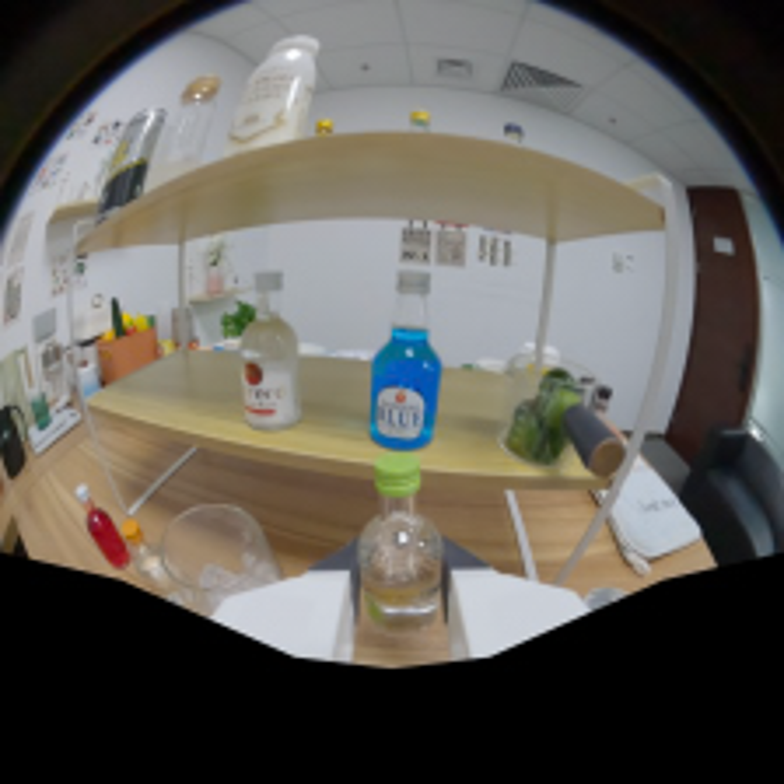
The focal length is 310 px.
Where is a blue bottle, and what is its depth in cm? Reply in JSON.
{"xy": [407, 372], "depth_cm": 15.7}
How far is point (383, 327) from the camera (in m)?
1.950
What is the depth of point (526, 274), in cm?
172.1
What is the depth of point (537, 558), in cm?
26.8
